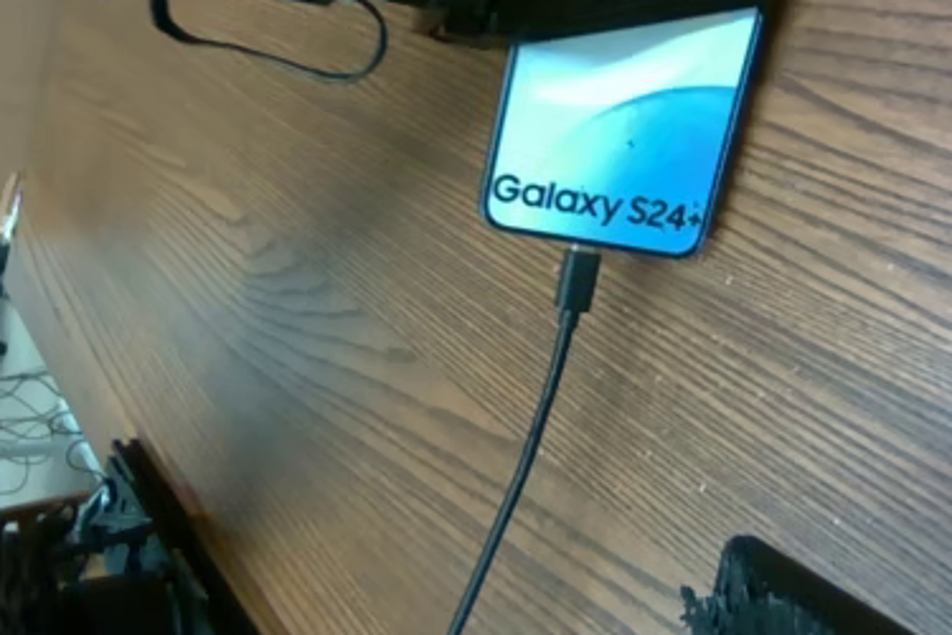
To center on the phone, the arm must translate right.
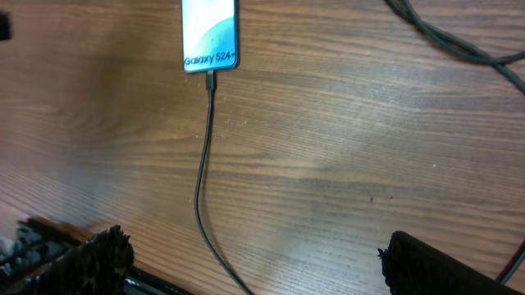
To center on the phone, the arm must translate left.
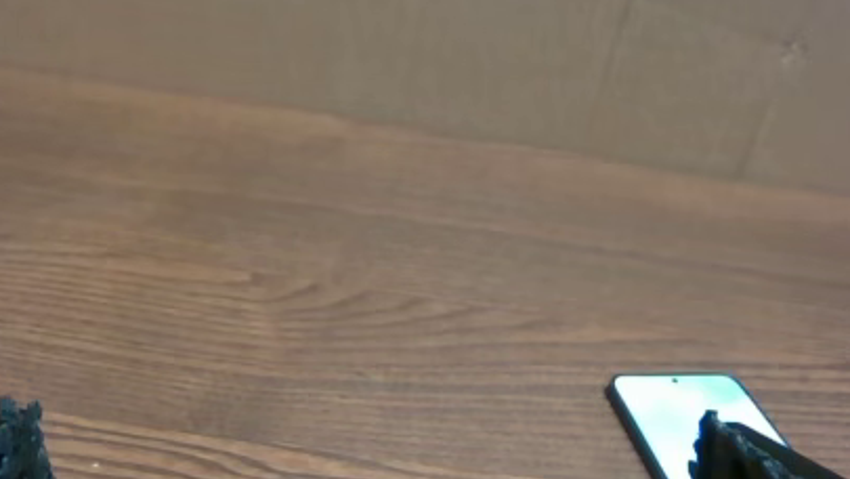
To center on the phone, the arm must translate right.
